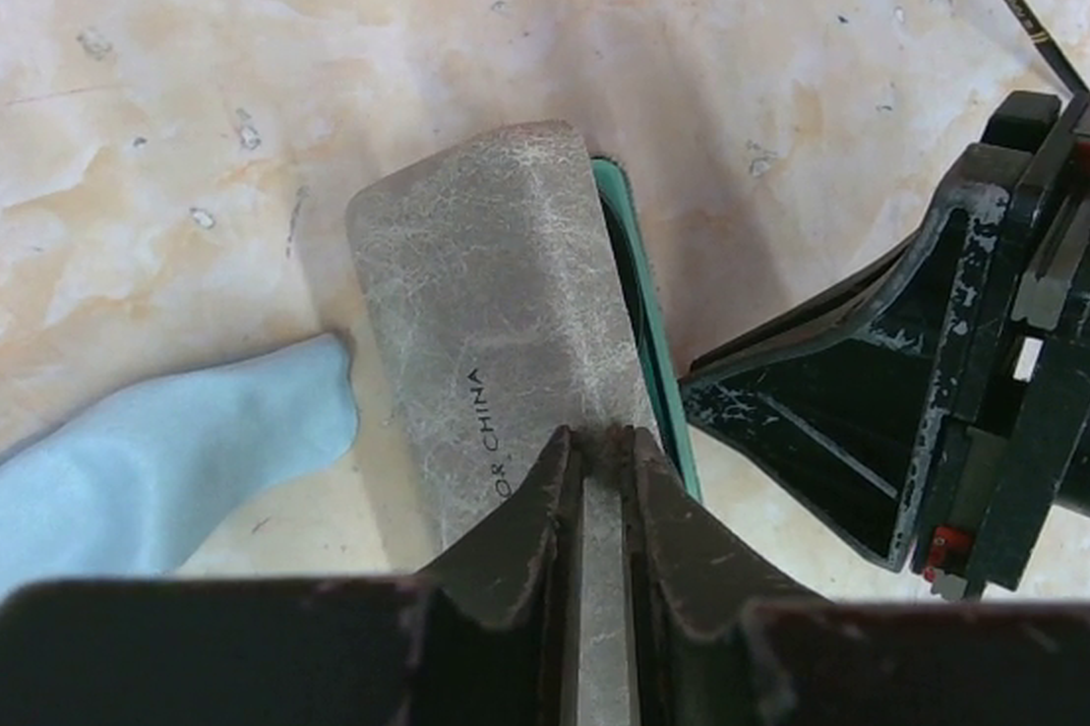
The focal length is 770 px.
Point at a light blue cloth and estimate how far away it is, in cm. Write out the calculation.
Position in the image: (115, 494)
Edge pixels: (116, 394), (178, 566)
Size in the image = sqrt((178 - 116)^2 + (566 - 394)^2) = 183 px
Actual size: about 4.2 cm
Depth = focal length * actual size / size in the image = 770 * 4.2 / 183 = 17.7 cm
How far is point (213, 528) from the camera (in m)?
0.19
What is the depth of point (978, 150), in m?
0.14
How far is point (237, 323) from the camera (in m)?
0.20
